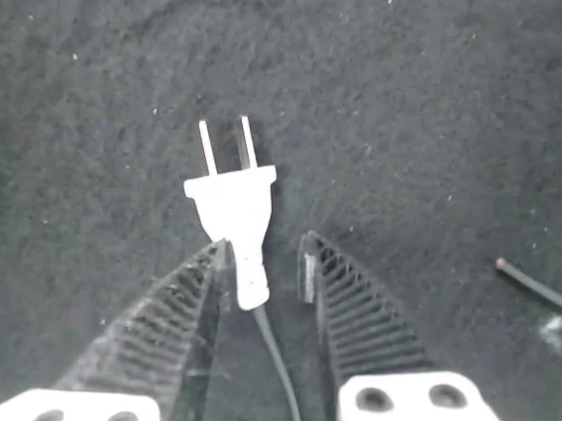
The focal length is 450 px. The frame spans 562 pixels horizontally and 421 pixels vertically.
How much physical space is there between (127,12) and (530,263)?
0.140 m

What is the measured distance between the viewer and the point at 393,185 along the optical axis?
0.441 ft

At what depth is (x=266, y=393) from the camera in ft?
0.457

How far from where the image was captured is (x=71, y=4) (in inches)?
4.74

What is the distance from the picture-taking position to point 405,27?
129 mm

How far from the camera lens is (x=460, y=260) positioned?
139 mm

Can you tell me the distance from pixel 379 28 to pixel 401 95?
2.0 cm

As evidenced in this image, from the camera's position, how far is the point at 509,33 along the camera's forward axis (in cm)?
13.1

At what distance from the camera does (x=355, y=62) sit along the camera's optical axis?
129 millimetres

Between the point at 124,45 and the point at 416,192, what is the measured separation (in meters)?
0.094

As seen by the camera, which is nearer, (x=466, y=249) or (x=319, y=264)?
(x=319, y=264)

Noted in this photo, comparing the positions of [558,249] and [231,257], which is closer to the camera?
[231,257]

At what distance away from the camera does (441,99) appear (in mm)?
132

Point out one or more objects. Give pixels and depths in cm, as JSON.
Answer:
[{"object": "white two-prong plug", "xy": [229, 200], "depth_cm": 12.2}]

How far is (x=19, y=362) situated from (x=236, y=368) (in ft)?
0.208

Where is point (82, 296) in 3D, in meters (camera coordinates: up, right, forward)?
(-0.025, -0.058, 0.131)

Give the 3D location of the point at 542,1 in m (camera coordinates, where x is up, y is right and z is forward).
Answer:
(0.061, 0.077, 0.131)
